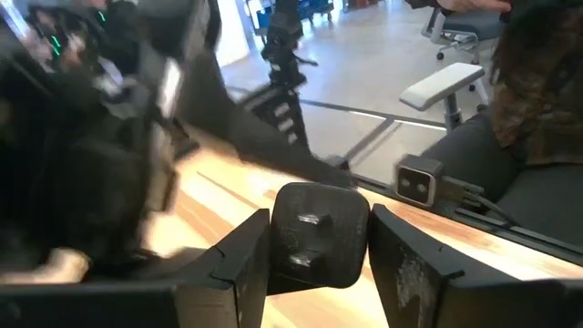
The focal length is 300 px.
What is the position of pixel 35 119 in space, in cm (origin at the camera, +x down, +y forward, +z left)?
(-1.4, 8.6, 7.6)

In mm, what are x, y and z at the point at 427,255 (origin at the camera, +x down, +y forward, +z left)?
(20, 68, -31)

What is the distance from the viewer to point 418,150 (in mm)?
1773

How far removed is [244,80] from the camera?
348.4 cm

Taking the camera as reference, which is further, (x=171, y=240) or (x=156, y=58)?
(x=171, y=240)

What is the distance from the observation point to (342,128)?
2.213 metres

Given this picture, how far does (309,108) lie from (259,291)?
2615mm

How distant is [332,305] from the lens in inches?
10.64

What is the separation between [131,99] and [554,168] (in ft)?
2.579

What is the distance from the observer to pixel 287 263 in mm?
96

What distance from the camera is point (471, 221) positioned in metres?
0.304

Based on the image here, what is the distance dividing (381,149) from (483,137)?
3.953 feet

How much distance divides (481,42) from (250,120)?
232.2 cm

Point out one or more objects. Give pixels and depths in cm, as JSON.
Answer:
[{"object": "black plug-in charger block", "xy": [318, 234], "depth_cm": 9.4}]

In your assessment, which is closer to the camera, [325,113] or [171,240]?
[171,240]

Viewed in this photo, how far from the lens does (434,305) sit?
63mm

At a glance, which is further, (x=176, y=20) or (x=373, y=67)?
(x=373, y=67)

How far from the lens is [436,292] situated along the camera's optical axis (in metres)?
0.062
